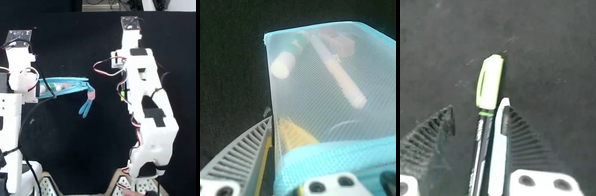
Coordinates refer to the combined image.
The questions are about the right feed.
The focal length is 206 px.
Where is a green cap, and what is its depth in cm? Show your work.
Position in the image: (489, 81)
Edges: (484, 108), (493, 54)
Size in the image = √((493 - 484)² + (108 - 54)²) = 55 px
Actual size ≈ 4.4 cm
Depth = focal length · actual size / size in the image = 206 · 4.4 / 55 = 16.5 cm
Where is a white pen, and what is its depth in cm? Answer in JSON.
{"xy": [498, 147], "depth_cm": 16.5}
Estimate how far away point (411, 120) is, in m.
0.176
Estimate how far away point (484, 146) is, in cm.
16.3
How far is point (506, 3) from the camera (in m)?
0.169
